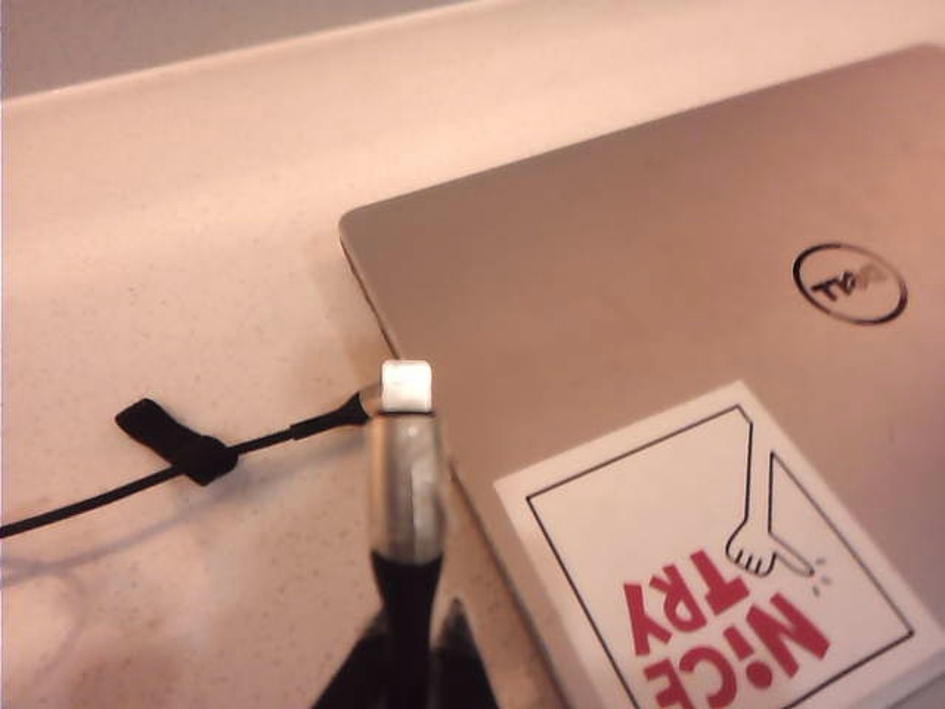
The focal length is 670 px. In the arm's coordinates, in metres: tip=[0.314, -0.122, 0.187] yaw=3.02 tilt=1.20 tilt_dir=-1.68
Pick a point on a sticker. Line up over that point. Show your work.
Sticker: pixel (715, 562)
Where the gripper would land: below the picture
Error right in the picture ≈ 0.071 m
Error up in the picture ≈ 0.044 m
Picture right, in the arm's axes = (cos(yaw), sin(yaw)) = (cos(3.02), sin(3.02)) = (-0.993, 0.121)
Picture up, in the arm's axes = (-sin(yaw), cos(yaw)) = (-0.121, -0.993)
Move = error right × picture right + error up × picture up = 0.071 × (-0.993, 0.121) + 0.044 × (-0.121, -0.993) = (-0.076, -0.035) m
Goal = tip + move = (0.314, -0.122) + (-0.076, -0.035) = (0.238, -0.157) m
Length of the move = √((-0.076)² + (-0.035)²) = 0.084 m
Lined up to begin with (within 0.02 m)? 0.084 ≥ 0.02, so no
